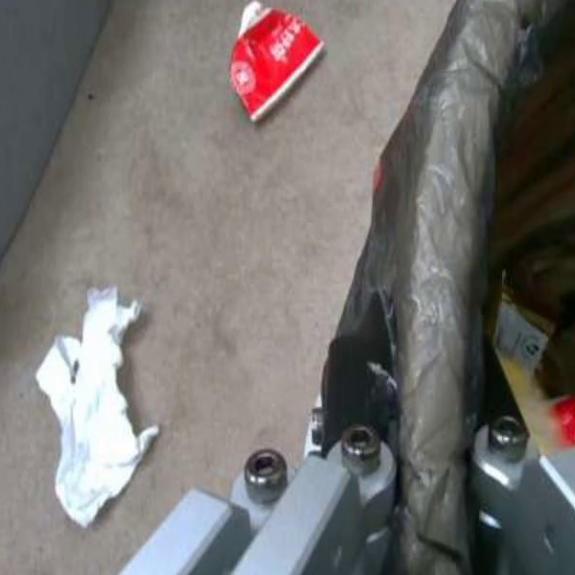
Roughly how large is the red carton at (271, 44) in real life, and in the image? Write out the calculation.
True size: about 15.4 cm
Edge pixels: (232, 88), (297, 16)
Size in the image = sqrt((297 - 232)^2 + (88 - 16)^2) = 97 px
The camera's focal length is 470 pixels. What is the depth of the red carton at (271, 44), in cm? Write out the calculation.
Distance = focal length * true size / size in the image = 470 * 15.4 / 97 = 74.6 cm
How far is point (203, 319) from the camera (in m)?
0.580
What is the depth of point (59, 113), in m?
0.749
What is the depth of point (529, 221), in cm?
24.4
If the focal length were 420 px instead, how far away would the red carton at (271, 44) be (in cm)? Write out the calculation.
Distance = focal length * true size / size in the image = 420 * 15.4 / 97 = 66.7 cm
